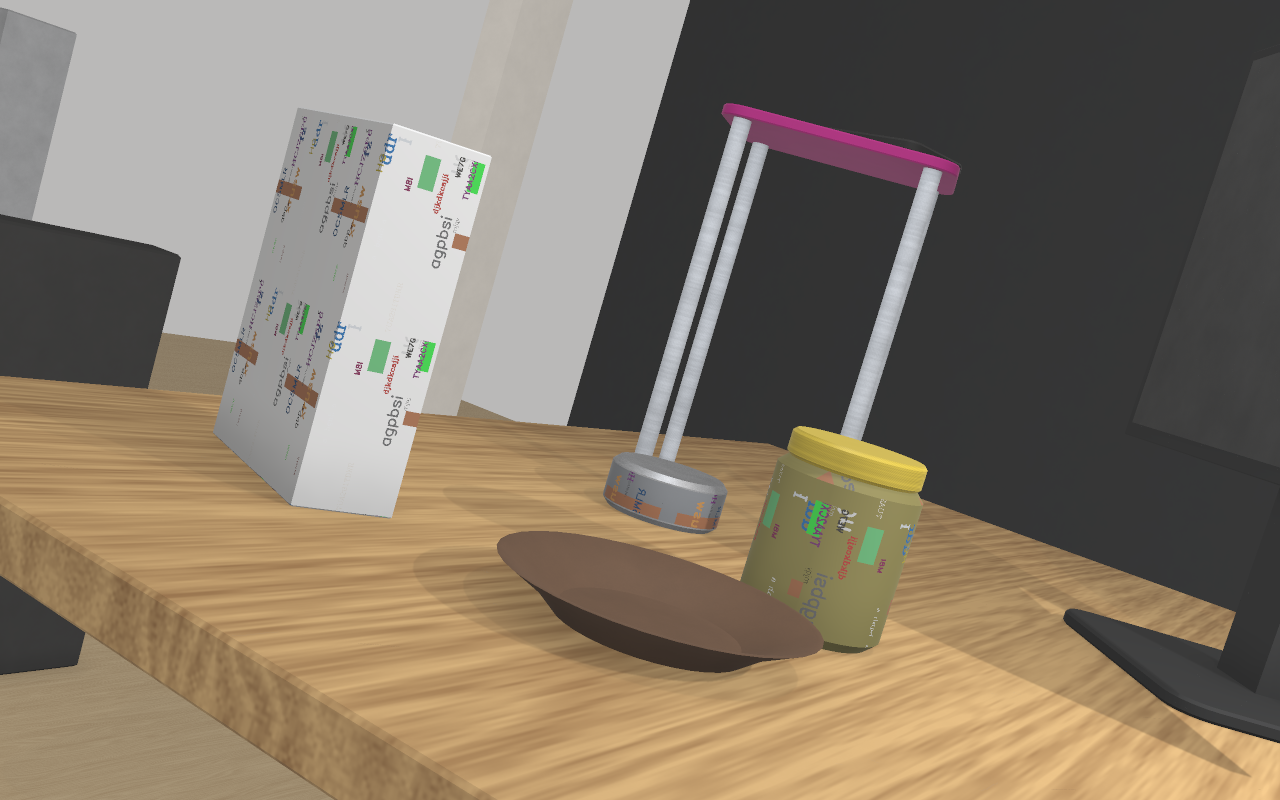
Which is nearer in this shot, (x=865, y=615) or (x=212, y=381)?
(x=865, y=615)

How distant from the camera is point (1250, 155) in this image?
1.049 m

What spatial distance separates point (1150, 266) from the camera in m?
3.499

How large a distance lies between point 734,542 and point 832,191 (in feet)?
12.870

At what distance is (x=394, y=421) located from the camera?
65.9cm

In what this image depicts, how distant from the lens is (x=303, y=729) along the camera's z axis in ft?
1.379

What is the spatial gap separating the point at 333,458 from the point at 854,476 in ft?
0.880

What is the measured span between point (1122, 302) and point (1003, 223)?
0.540 m

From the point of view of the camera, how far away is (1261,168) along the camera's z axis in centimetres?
102.4

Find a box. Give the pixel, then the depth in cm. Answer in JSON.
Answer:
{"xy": [348, 309], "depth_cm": 63.0}

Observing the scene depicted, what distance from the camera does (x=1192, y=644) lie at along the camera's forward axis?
3.167 ft

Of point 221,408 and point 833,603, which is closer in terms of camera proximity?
point 833,603

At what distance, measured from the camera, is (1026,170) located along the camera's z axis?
12.873ft

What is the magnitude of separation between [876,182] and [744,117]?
3.671m

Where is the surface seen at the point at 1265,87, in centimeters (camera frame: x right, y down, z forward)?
(52.4, -26.2, 105.8)

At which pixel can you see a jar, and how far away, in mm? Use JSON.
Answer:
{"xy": [836, 534], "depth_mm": 655}

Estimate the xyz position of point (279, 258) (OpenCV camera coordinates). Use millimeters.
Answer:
(-203, -80, 711)

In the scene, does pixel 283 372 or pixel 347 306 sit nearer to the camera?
pixel 347 306

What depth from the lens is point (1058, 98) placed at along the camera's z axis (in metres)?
3.873
